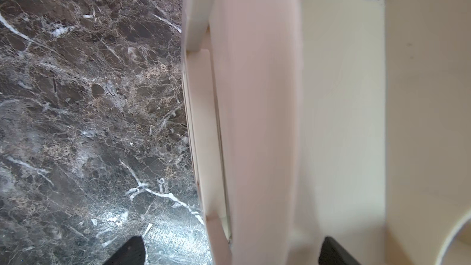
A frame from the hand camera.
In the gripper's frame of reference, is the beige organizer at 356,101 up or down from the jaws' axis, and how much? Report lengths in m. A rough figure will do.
Go 0.06 metres up.
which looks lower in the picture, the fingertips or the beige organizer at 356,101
The fingertips are lower in the picture.
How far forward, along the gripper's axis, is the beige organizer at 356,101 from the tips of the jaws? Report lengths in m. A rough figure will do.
The beige organizer at 356,101 is 0.03 metres ahead.
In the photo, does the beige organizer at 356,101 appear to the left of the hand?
no
